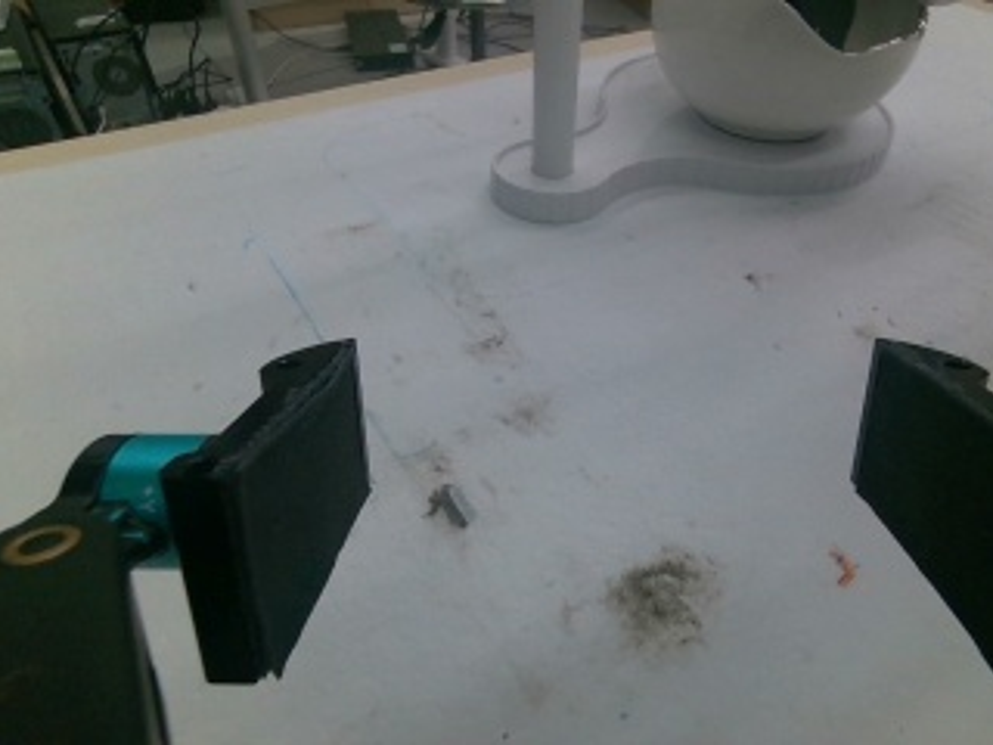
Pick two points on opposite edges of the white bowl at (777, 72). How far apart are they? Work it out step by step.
Physical size: about 11.3 cm
Opposite edges: (665, 69), (904, 69)
Apparent size = 904 - 665 = 239 px
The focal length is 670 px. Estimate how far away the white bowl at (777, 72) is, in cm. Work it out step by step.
Depth = focal length * physical size / apparent size = 670 * 11.3 / 239 = 31.7 cm
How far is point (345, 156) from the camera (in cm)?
35.1
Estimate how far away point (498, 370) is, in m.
0.240
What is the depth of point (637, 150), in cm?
34.0
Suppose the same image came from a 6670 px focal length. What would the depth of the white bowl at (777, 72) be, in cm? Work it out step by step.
Depth = focal length * physical size / apparent size = 6670 * 11.3 / 239 = 315.4 cm
